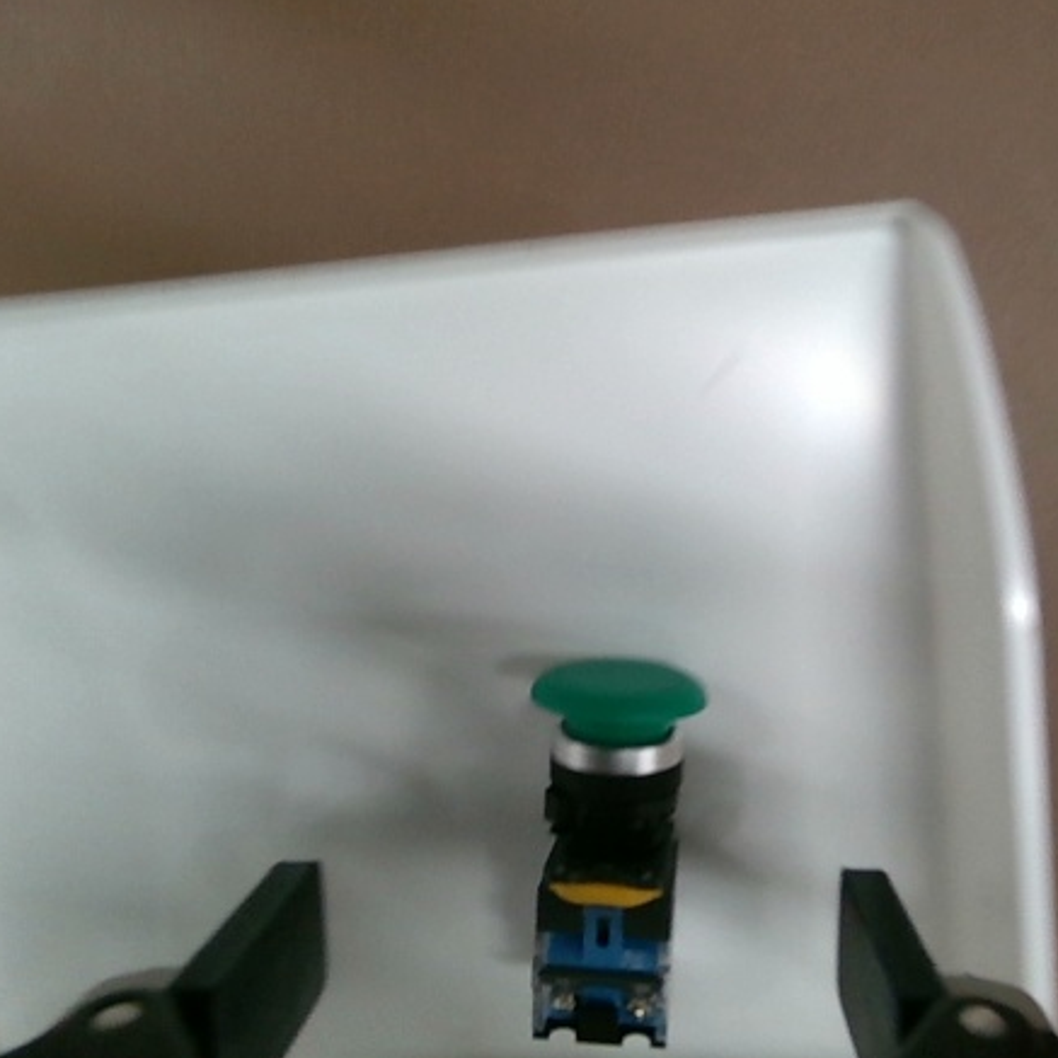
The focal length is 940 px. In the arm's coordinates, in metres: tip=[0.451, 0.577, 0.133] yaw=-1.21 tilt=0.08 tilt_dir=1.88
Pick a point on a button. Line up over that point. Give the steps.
Button: at (611, 819)
Where the gripper would land: (617, 807)
Gap right in the picture: about -0.001 m
Gap up in the picture: about -0.004 m
Picture right, in the arm's axes = (cos(yaw), sin(yaw)) = (cos(-1.21), sin(-1.21)) = (0.353, -0.936)
Picture up, in the arm's axes = (-sin(yaw), cos(yaw)) = (0.936, 0.353)
Move = gap right * picture right + gap up * picture up = -0.001 * (0.353, -0.936) + (-0.004) * (0.936, 0.353) = (-0.004, 0.000) m
New position = tip + move = (0.451, 0.577) + (-0.004, 0.000) = (0.447, 0.577) m
Length of the move = sqrt((-0.004)^2 + 0.000^2) = 0.004 m
Lined up before the move (within 0.02 m)? 0.004 < 0.02, so yes
